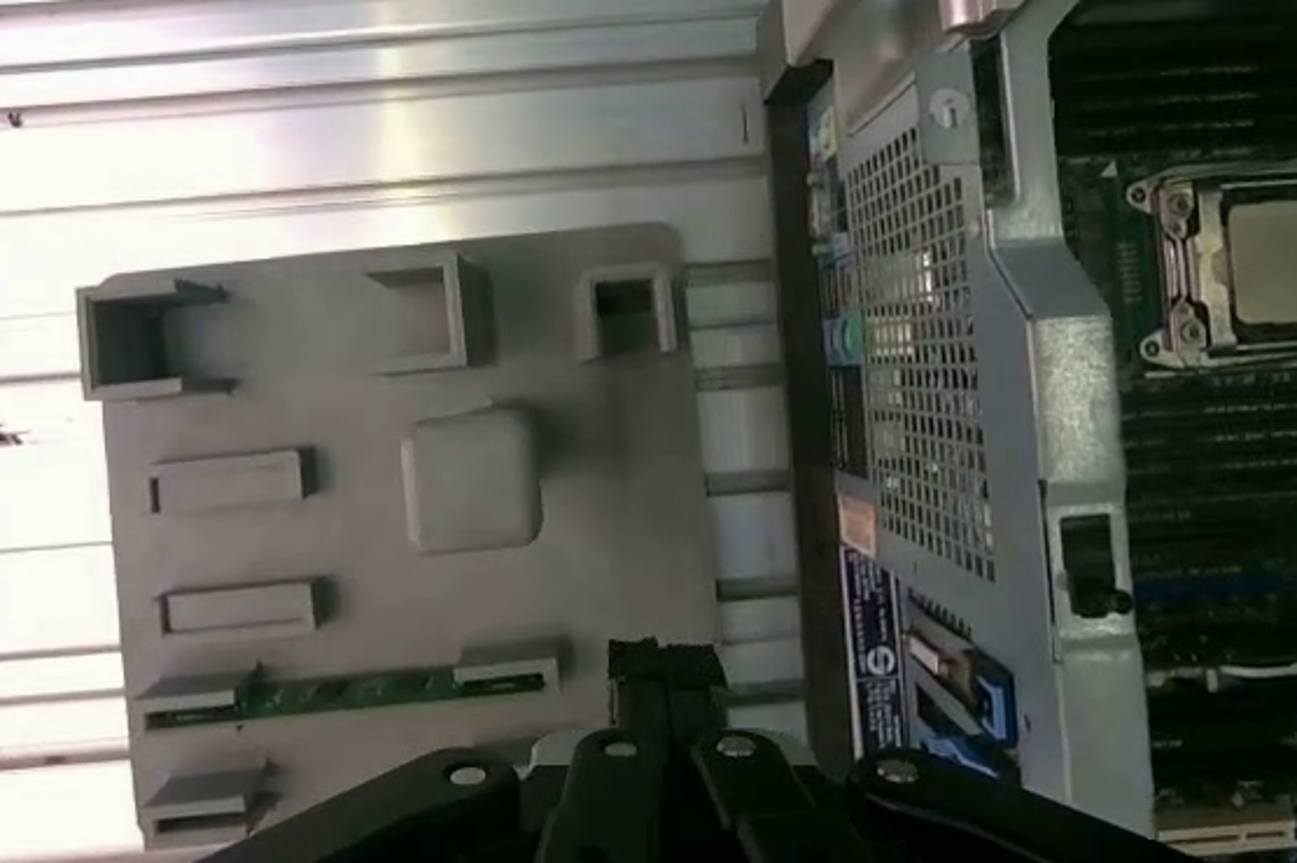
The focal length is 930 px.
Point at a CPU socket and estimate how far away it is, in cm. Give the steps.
Location: (1256, 236)
Edges: (1239, 165), (1250, 363)
Apparent size = sqrt((1250 - 1239)^2 + (363 - 165)^2) = 198 px
Physical size: about 7.2 cm
Depth = focal length * physical size / apparent size = 930 * 7.2 / 198 = 33.8 cm
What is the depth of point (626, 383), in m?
0.340
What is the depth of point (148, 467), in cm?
32.5
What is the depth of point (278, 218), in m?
0.347
